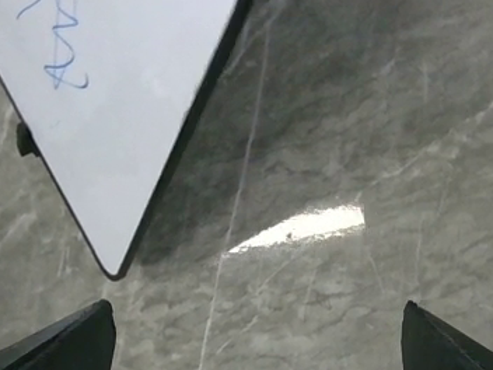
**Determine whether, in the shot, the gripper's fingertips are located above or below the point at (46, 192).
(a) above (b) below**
(b) below

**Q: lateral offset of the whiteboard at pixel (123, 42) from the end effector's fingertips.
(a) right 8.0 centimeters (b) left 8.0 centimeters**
(b) left 8.0 centimeters

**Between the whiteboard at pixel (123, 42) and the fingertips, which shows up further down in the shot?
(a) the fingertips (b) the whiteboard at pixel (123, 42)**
(a) the fingertips

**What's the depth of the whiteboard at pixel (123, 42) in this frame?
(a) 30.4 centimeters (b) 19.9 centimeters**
(a) 30.4 centimeters

